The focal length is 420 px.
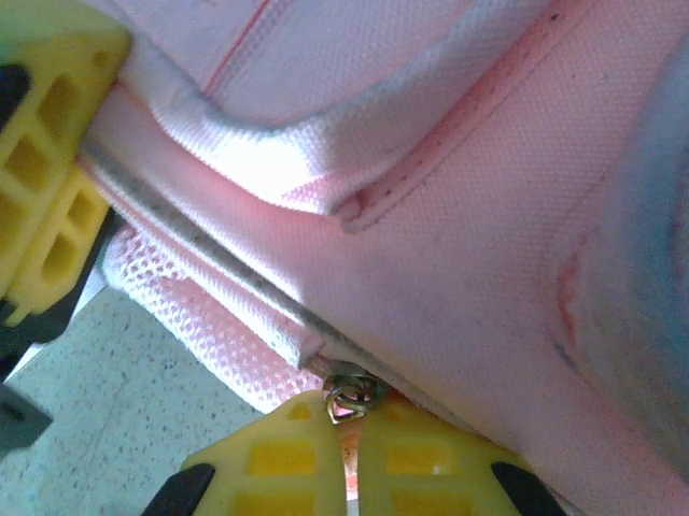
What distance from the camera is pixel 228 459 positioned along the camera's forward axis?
0.211ft

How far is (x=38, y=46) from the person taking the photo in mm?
64

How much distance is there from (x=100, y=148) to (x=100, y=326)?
202 mm

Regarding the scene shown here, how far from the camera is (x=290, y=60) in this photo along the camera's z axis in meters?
0.074

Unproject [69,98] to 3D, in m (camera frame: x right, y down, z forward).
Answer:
(-0.049, -0.029, 0.073)

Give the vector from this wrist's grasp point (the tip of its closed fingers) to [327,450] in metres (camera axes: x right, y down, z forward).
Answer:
(-0.004, -0.004, -0.026)

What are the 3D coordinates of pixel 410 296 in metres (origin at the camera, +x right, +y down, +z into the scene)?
(0.011, 0.006, 0.073)

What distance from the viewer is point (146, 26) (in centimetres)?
8.6

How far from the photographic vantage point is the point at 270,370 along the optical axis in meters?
0.102

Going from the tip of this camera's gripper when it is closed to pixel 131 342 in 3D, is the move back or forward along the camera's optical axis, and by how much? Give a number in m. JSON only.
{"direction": "forward", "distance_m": 0.144}

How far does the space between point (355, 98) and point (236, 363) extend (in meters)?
0.070

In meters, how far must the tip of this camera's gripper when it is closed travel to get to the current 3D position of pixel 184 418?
0.157

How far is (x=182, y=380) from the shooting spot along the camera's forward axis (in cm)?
21.9

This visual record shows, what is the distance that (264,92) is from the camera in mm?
74

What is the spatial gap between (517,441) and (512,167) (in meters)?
0.047

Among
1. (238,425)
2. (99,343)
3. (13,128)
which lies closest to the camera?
(13,128)

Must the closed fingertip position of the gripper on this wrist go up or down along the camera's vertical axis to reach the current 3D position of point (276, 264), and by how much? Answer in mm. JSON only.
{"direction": "up", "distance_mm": 34}

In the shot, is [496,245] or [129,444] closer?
[496,245]

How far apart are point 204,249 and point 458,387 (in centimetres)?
5.4

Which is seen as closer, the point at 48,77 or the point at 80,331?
the point at 48,77

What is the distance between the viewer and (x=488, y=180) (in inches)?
2.82

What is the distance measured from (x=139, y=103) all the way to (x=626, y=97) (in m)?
0.089

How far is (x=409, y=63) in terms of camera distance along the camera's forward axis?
0.067 metres

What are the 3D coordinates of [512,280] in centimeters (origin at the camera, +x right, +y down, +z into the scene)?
(2.8, 0.3, 7.1)

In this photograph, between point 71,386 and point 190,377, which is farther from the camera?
point 71,386

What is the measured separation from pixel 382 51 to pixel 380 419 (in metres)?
0.064

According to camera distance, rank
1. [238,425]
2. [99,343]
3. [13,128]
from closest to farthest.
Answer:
[13,128] < [238,425] < [99,343]
